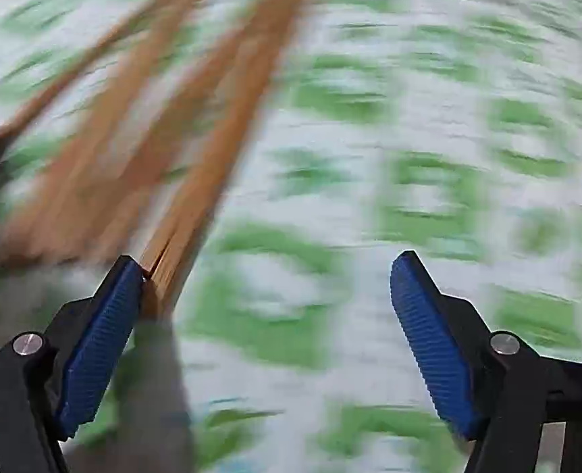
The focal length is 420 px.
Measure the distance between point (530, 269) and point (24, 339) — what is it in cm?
15.3

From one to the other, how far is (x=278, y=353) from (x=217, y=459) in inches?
1.40

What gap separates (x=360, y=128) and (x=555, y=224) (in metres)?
0.090

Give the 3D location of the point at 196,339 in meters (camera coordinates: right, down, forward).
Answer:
(-0.027, 0.031, 0.117)

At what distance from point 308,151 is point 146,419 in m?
0.108

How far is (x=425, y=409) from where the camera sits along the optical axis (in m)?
0.110

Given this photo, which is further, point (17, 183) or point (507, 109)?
point (507, 109)

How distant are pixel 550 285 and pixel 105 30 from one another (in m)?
0.235

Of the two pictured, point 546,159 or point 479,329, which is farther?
point 546,159

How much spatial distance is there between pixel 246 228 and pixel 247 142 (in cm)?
3.7

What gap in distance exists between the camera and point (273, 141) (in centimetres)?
15.4

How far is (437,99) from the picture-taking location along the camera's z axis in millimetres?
171

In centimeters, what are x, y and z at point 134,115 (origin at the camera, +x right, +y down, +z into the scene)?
(-6.3, -4.7, 15.4)

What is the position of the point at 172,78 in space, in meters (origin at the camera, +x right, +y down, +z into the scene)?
(-0.052, -0.068, 0.166)

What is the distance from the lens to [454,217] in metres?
0.141

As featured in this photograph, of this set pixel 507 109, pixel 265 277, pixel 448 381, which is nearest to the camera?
pixel 448 381

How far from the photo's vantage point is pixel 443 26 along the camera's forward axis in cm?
20.2

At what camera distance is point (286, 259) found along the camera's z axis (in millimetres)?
131

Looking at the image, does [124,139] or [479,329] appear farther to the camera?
[124,139]

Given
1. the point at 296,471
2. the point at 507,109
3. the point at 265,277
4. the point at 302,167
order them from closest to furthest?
1. the point at 296,471
2. the point at 265,277
3. the point at 302,167
4. the point at 507,109

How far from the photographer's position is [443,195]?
0.478 ft

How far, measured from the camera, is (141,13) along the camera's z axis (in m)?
0.191

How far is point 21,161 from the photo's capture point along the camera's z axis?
0.457ft
